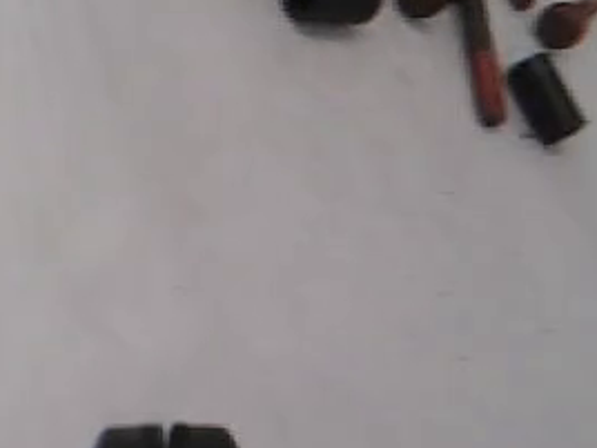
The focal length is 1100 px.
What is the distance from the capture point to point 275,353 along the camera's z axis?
32.0 cm

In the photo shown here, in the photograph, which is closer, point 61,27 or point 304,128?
point 61,27

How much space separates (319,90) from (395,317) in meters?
0.087

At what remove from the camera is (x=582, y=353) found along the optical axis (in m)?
0.475

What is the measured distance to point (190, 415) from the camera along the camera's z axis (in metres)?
0.282

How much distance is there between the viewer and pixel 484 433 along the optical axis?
0.391 meters

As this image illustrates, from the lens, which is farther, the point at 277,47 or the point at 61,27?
the point at 277,47

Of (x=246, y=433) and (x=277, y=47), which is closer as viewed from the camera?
(x=246, y=433)

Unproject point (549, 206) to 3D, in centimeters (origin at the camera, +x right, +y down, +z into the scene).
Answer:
(11.1, -0.8, 51.3)

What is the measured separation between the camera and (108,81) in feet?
1.025

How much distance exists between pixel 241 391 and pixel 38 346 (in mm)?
69

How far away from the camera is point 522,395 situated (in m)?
0.422

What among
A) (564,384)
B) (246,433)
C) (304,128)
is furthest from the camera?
(564,384)

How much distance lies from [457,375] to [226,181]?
0.116 m

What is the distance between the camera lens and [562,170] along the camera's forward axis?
1.757ft

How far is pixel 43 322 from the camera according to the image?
0.843 ft

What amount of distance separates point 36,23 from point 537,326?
248 mm

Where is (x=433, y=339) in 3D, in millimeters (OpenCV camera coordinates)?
(46, 40, 391)

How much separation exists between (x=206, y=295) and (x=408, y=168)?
14.7cm

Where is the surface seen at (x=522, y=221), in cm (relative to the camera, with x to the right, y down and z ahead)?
(9.4, -0.1, 48.5)

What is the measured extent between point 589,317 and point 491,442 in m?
0.121

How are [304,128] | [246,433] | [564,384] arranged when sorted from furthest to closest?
[564,384] > [304,128] > [246,433]

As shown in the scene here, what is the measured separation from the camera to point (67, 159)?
0.938 ft
